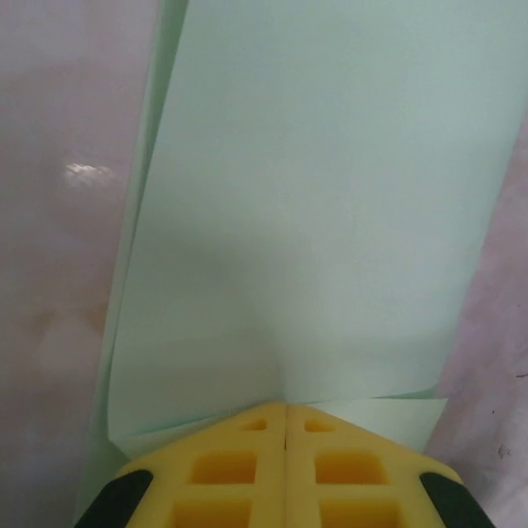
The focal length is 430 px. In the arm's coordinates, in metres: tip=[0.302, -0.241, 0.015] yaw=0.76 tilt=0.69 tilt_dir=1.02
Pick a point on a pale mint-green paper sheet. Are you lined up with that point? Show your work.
Pale mint-green paper sheet: at (338, 134)
Spot straight below the gripper: (279, 419)
Gap right in the image ≈ 0.014 m
Gap up in the image ≈ 0.060 m
Image right, in the arm's axes = (cos(yaw), sin(yaw)) = (cos(0.76), sin(0.76)) = (0.725, 0.689)
Image up, in the arm's axes = (-sin(yaw), cos(yaw)) = (-0.689, 0.725)
Move = gap right · image right + gap up · image up = 0.014 · (0.725, 0.689) + 0.060 · (-0.689, 0.725) = (-0.031, 0.053) m
Goal = tip + move = (0.302, -0.241) + (-0.031, 0.053) = (0.271, -0.188) m
Length of the move = √((-0.031)² + 0.053²) = 0.061 m
Lined up (within 0.02 m)? 0.061 ≥ 0.02, so no
